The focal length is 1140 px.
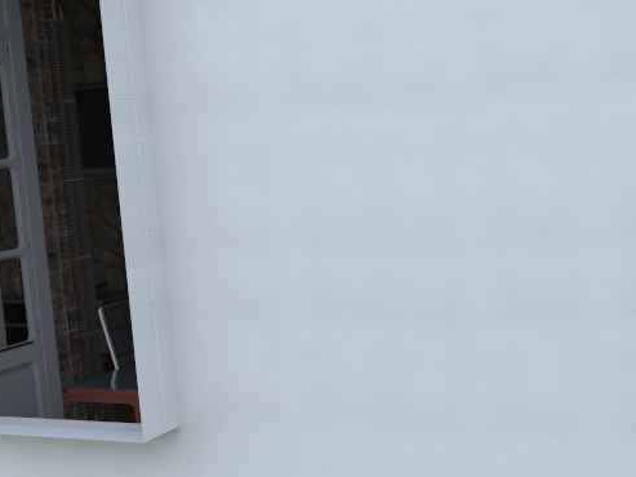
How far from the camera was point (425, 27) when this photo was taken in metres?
3.38

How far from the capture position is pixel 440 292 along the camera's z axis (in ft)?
11.3

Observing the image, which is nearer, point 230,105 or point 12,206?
point 230,105

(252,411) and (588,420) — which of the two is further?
(252,411)

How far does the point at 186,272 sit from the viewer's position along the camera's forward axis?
3890mm

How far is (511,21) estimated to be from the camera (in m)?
3.25

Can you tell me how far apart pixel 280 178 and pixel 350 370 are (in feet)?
2.14

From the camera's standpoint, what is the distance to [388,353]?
11.7 ft

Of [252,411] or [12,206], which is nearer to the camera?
[252,411]

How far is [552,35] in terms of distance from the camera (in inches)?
126

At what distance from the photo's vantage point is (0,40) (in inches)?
220

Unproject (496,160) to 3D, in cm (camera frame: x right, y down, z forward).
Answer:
(52, -23, 332)

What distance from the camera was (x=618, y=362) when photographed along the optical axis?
322 centimetres

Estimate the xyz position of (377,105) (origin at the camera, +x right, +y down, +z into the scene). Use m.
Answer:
(0.18, -0.41, 3.48)

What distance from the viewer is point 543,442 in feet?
11.0

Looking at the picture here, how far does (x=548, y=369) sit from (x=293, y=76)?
120 cm

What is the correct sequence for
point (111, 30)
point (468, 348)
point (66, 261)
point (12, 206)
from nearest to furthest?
1. point (468, 348)
2. point (111, 30)
3. point (66, 261)
4. point (12, 206)

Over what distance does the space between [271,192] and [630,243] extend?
117 cm

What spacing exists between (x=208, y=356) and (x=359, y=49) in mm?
1161

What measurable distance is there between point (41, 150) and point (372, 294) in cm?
277

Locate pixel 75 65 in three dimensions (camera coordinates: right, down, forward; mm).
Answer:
(-1876, -1350, 9183)

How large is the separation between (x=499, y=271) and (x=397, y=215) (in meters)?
0.36

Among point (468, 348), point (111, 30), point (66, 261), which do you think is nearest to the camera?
point (468, 348)
